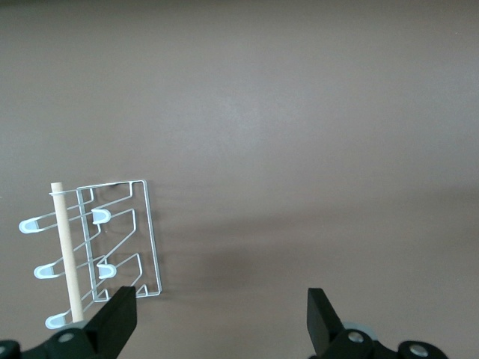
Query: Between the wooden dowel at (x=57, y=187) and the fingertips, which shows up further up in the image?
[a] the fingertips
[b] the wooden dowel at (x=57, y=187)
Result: [b]
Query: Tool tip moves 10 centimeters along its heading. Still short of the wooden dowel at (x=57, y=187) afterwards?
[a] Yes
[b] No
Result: [a]
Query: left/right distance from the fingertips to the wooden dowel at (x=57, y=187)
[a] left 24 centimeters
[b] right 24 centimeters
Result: [a]
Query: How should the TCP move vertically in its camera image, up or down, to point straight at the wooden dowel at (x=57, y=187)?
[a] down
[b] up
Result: [b]
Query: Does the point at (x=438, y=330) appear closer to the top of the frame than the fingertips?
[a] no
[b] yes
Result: [a]
